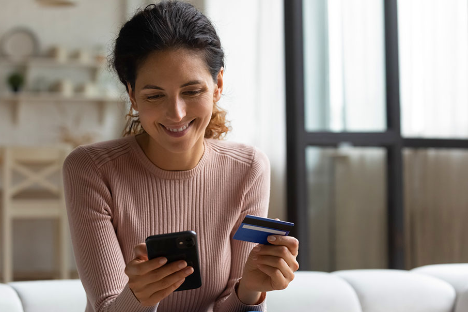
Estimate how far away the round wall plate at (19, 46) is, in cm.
508.6
